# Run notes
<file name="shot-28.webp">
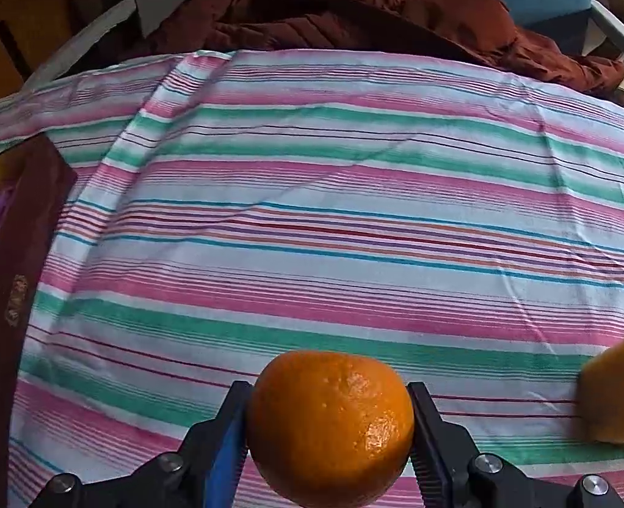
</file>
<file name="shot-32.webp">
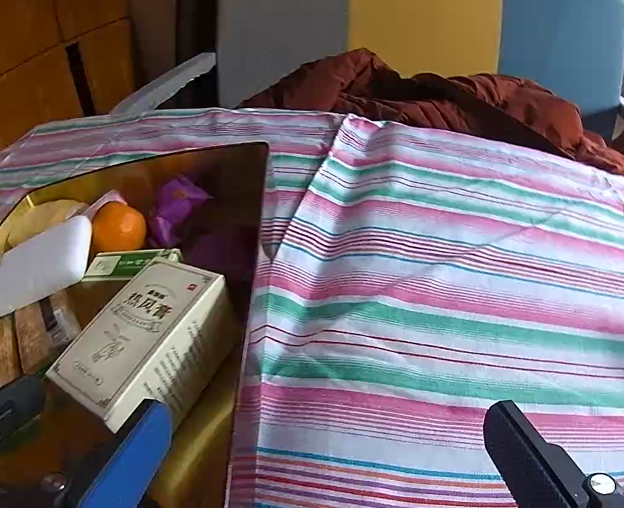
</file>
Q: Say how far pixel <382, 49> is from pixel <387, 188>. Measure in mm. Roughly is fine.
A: Roughly 687 millimetres.
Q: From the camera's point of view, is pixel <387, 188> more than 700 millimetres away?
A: no
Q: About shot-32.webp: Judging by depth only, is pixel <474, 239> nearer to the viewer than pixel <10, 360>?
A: no
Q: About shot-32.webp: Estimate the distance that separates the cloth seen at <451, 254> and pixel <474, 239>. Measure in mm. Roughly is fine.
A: It comes to 31 millimetres.
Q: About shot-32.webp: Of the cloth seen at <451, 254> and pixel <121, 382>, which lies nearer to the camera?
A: Going with pixel <121, 382>.
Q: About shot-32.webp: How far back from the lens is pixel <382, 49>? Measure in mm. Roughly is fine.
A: It's 829 millimetres away.
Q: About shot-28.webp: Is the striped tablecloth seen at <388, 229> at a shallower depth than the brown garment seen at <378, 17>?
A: yes
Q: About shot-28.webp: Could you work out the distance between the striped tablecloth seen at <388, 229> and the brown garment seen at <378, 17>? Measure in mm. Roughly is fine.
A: The distance is about 316 millimetres.
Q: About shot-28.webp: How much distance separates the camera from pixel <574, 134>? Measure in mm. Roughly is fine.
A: Its depth is about 248 millimetres.
